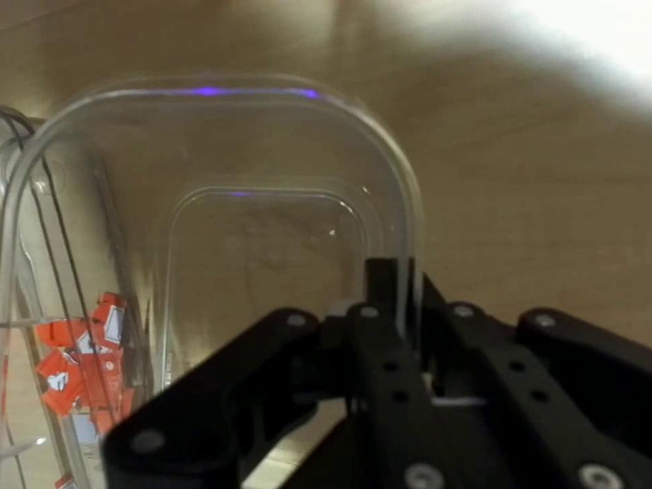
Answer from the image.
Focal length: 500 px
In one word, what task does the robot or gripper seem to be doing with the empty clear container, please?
Grasping
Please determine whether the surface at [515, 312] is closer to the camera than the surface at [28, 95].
Yes
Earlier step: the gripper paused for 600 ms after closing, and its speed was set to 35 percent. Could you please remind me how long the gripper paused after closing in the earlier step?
600 ms
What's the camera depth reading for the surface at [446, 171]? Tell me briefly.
Around 8.3 inches.
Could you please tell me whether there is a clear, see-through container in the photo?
Yes, there is.
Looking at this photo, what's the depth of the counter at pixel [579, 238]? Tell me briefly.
Estimated at 7.8 inches.
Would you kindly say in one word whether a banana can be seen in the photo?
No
